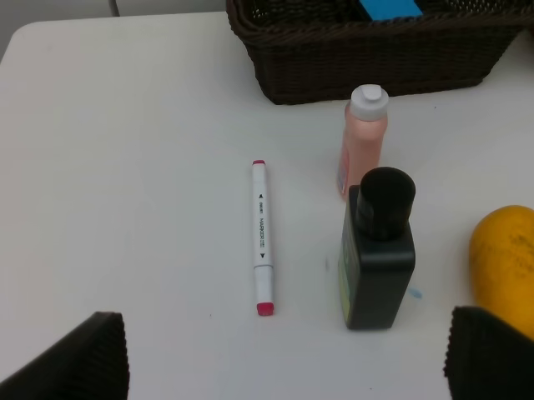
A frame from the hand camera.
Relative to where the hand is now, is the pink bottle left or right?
Right
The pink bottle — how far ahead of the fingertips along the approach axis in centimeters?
27.4 centimeters
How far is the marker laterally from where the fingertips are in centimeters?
Left by 1.0 centimeters
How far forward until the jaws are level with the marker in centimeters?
27.0 centimeters
